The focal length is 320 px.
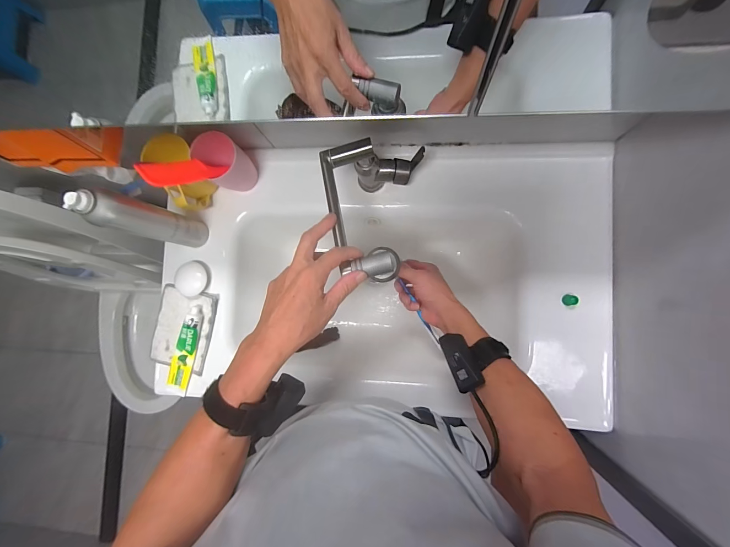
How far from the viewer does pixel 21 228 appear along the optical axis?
830 mm

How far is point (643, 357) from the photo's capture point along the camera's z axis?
1.485 feet

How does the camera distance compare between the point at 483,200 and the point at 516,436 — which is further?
the point at 483,200

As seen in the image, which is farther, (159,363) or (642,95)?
(159,363)

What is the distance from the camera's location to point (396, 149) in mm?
573

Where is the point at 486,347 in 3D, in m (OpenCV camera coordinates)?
(0.157, 0.095, 0.412)

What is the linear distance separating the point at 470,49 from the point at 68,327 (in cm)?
186.4

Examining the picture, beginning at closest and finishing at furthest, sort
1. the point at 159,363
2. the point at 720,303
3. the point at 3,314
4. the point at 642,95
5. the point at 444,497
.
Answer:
the point at 444,497, the point at 720,303, the point at 642,95, the point at 159,363, the point at 3,314

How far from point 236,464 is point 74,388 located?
162.6 cm

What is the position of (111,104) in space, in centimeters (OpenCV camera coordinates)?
(-108.3, -71.9, 139.3)

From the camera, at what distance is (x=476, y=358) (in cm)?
40.5

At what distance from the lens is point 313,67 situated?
383mm

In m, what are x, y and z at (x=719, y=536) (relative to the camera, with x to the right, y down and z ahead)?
(0.378, 0.281, 0.337)

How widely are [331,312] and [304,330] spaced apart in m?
0.038

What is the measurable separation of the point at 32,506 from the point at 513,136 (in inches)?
84.80

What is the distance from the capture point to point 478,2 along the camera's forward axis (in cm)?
41.1

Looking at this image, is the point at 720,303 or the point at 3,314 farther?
the point at 3,314

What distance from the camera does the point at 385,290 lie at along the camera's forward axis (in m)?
0.692

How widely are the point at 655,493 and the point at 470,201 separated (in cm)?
49.0

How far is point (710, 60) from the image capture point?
36.8 centimetres

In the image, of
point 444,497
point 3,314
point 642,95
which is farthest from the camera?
point 3,314

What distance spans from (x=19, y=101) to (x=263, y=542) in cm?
210.9

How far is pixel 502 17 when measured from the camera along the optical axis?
16.96 inches
